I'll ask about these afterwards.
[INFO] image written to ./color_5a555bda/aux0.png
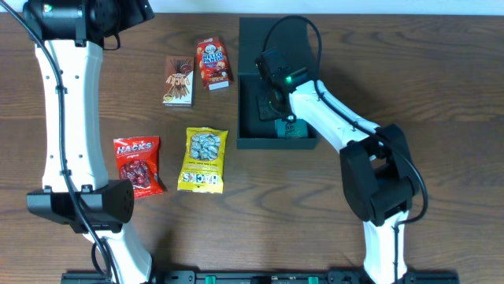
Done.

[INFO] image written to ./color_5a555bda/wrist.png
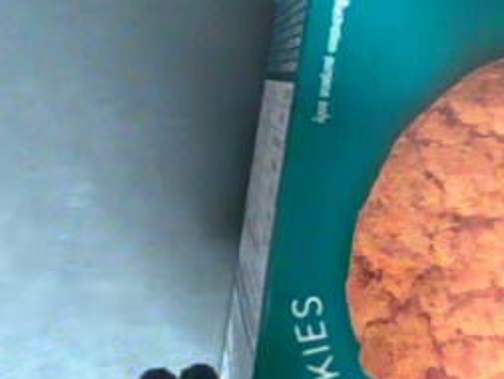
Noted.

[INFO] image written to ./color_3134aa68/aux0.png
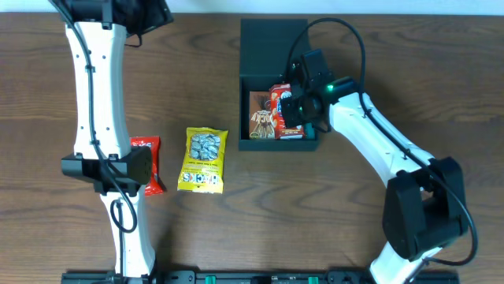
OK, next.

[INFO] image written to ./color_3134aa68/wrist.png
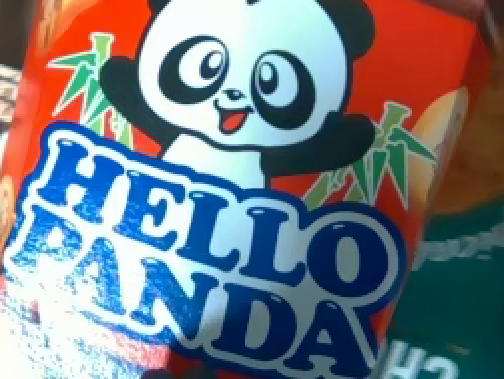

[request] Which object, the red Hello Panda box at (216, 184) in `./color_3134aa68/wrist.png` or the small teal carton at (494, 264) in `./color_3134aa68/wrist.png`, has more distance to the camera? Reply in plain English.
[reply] Comparing the small teal carton at (494, 264) in `./color_3134aa68/wrist.png` and the red Hello Panda box at (216, 184) in `./color_3134aa68/wrist.png`, the more distant object is the small teal carton.
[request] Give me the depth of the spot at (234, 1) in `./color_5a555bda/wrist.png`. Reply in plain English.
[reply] The distance between the camera and the spot at (234, 1) in `./color_5a555bda/wrist.png` comes out to 120 millimeters.
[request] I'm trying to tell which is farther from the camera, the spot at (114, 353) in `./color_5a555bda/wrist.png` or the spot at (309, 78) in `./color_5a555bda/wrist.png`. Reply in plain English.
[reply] Comparing the spot at (309, 78) in `./color_5a555bda/wrist.png` and the spot at (114, 353) in `./color_5a555bda/wrist.png`, the more distant object is the spot at (114, 353) in `./color_5a555bda/wrist.png`.
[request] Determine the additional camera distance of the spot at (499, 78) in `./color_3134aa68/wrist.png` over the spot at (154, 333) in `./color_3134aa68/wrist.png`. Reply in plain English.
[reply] The difference in camera distance, the spot at (499, 78) in `./color_3134aa68/wrist.png` minus the spot at (154, 333) in `./color_3134aa68/wrist.png`, is 33 millimeters.
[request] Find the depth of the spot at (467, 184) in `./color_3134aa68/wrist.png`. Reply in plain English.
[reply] The estimated depth of the spot at (467, 184) in `./color_3134aa68/wrist.png` from the camera is 137 millimeters.
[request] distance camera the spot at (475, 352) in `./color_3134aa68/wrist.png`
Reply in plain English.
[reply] The spot at (475, 352) in `./color_3134aa68/wrist.png` lies at roughly 143 millimeters from the camera.
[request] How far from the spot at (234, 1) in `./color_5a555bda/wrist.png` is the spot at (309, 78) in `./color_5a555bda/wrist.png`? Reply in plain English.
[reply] The estimated distance from the spot at (234, 1) in `./color_5a555bda/wrist.png` to the spot at (309, 78) in `./color_5a555bda/wrist.png` is 40 millimeters.
